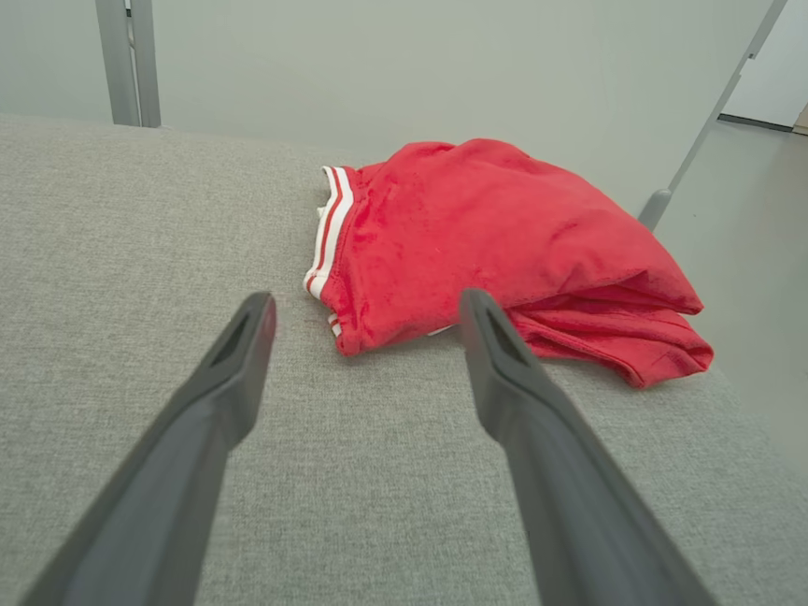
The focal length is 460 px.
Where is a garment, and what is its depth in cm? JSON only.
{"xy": [451, 219], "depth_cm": 26.8}
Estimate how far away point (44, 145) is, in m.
0.360
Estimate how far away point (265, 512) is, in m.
0.174
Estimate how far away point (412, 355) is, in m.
0.245
